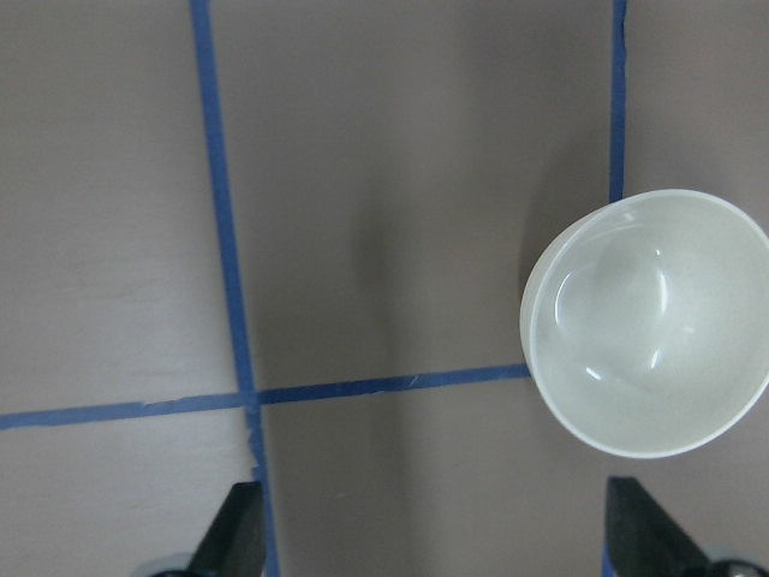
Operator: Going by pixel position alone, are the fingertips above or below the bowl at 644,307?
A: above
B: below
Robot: B
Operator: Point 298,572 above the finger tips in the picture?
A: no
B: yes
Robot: A
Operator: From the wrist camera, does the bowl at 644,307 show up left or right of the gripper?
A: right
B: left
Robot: A
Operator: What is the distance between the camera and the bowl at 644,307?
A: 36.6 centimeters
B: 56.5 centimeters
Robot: A
